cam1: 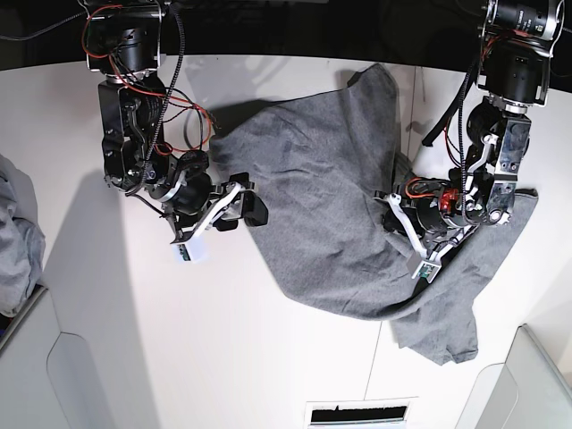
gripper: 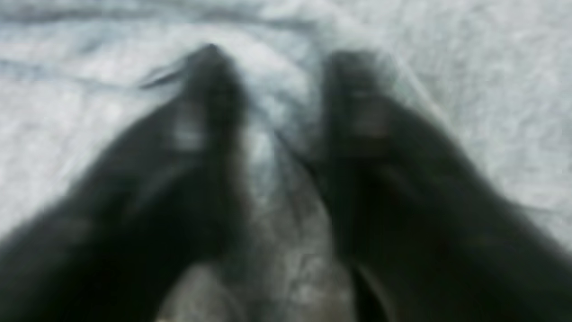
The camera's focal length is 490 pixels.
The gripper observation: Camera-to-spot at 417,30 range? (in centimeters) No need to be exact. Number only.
14
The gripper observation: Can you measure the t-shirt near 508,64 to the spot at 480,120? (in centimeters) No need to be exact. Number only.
2
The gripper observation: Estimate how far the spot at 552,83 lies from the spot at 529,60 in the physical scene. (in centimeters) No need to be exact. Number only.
1
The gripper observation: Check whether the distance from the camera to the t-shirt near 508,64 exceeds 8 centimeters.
Yes
